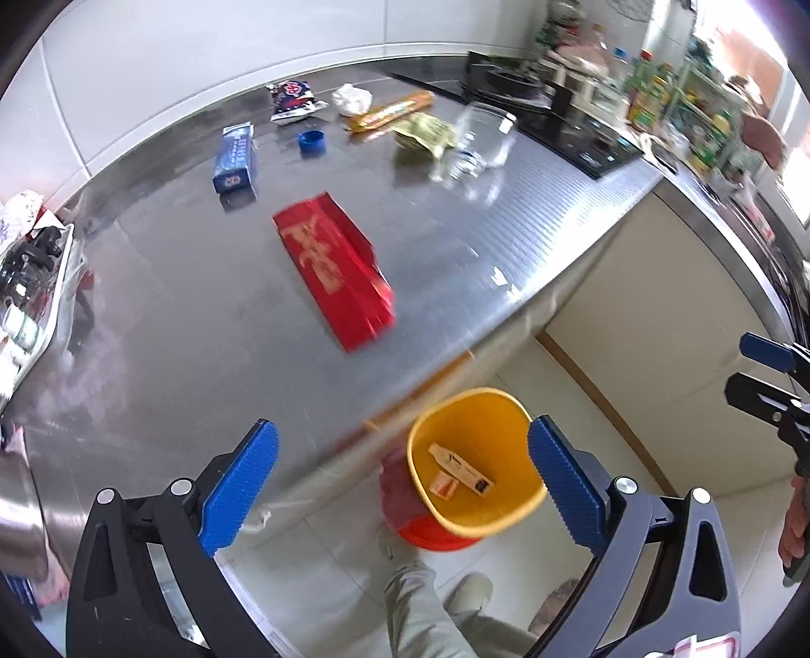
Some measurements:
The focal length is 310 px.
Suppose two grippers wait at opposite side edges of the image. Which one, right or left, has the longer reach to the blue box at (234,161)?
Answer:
Right
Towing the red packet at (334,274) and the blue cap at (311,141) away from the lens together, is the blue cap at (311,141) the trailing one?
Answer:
No
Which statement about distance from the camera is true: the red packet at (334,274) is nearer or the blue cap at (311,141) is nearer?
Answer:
The red packet is nearer
